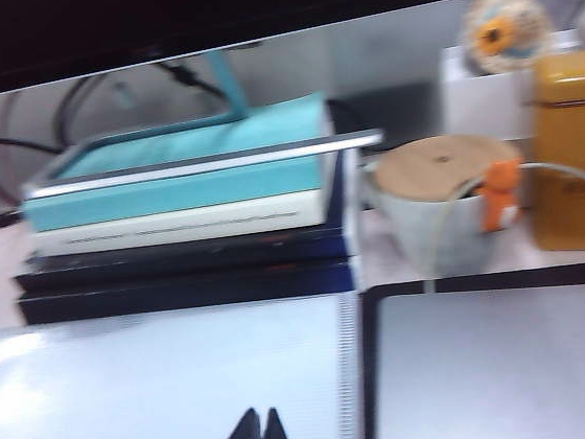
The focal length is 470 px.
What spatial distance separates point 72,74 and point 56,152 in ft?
0.821

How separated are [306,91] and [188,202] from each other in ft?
0.782

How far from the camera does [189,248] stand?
39.0cm

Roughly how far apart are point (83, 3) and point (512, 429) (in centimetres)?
41.1

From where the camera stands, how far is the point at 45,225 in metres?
0.413

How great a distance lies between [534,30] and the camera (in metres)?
0.362

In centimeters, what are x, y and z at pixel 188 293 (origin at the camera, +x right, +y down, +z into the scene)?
(-8.4, 5.9, 38.6)

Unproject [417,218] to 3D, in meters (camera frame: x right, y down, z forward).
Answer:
(0.089, 0.000, 0.334)

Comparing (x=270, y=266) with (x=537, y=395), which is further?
(x=270, y=266)

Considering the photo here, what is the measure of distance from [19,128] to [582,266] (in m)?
0.638

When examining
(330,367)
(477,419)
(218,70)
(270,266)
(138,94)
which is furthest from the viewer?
(138,94)

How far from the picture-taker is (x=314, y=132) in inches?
16.31

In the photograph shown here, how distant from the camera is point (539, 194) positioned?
1.135ft

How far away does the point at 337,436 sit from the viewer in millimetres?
258

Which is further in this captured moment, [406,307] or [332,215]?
[332,215]

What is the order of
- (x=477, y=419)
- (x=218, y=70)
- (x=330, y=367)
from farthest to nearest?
(x=218, y=70) > (x=330, y=367) > (x=477, y=419)

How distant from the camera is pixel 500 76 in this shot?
0.374m

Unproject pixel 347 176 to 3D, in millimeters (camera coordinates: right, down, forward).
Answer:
(49, -39, 421)

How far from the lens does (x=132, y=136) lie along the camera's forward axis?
0.512 metres

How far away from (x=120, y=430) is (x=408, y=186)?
24.7cm

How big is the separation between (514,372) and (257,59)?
0.430 metres

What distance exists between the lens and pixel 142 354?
13.87 inches

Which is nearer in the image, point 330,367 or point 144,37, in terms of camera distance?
point 330,367
